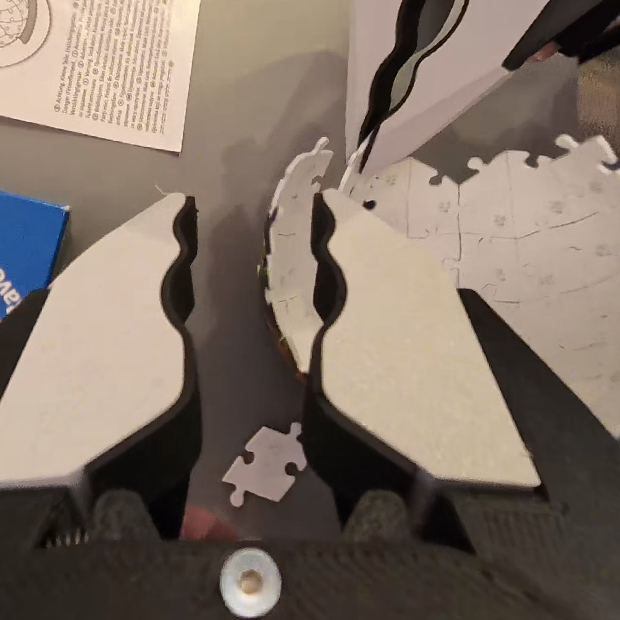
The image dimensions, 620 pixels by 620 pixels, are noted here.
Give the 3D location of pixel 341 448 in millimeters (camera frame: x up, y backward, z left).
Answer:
(-18, -74, -3)

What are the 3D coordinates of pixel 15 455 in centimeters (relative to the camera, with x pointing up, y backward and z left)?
(-1.8, -6.4, 3.9)

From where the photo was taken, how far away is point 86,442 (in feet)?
0.22

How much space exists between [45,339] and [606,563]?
80 mm

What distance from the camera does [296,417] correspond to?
230 mm

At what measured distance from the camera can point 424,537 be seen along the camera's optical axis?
2.86 inches

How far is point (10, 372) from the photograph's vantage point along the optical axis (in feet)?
0.24

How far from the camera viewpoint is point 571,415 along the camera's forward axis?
3.05 inches

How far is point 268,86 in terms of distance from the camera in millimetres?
228

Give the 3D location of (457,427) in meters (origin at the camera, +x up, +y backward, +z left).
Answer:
(-0.015, -0.074, -0.019)

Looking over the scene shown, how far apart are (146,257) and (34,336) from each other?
1.04 inches

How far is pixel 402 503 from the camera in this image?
0.07m

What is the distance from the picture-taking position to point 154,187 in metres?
0.20

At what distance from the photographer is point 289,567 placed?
0.179ft
